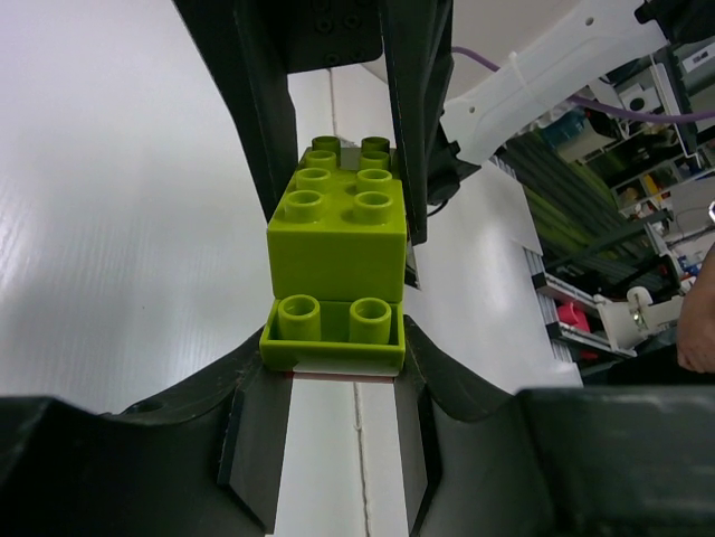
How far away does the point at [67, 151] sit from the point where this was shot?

34.4 centimetres

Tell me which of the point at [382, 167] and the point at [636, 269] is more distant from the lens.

The point at [636, 269]

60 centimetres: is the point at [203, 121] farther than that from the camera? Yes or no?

No

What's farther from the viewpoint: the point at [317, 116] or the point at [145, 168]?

The point at [317, 116]

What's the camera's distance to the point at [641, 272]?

231.2 centimetres

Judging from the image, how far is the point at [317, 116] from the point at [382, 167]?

51.2 centimetres

